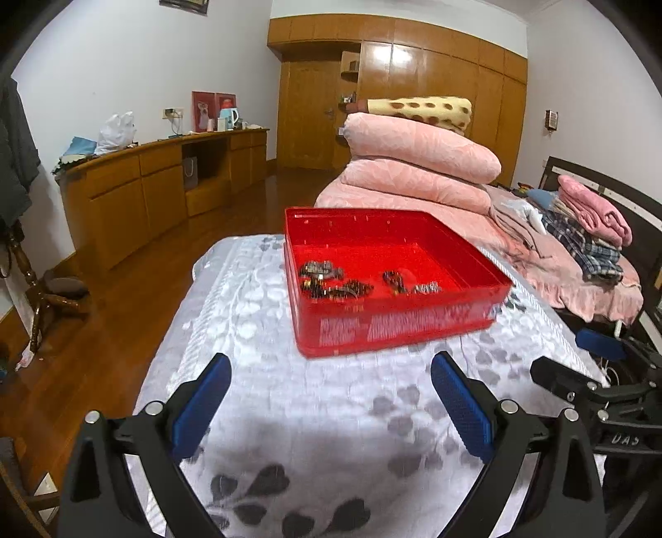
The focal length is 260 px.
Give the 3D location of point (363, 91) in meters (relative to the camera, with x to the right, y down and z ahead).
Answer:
(0.412, -2.414, 2.536)

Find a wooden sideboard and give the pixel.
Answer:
(157,182)

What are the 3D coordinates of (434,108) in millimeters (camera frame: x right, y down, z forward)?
(409, -688, 772)

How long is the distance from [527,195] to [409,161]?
171.8cm

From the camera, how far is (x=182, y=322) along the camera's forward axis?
0.242m

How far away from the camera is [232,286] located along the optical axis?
0.999 feet

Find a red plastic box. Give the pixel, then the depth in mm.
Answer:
(397, 331), 229 mm

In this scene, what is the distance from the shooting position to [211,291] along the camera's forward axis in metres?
0.290

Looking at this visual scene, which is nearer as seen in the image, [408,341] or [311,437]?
[311,437]

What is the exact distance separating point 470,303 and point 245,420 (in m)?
0.235

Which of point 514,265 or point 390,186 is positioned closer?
point 514,265

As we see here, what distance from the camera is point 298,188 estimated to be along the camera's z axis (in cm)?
258.4

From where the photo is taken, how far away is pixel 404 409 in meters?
0.187

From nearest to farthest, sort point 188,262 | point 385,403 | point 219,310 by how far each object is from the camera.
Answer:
1. point 385,403
2. point 219,310
3. point 188,262

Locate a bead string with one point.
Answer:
(395, 282)

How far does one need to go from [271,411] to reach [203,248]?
1.426m

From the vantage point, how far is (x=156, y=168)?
1.170m

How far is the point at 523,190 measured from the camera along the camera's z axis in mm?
1801

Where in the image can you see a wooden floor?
(104,331)

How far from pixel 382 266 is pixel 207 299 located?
25.0 centimetres

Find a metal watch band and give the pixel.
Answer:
(321, 269)

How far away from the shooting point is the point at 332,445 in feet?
0.519
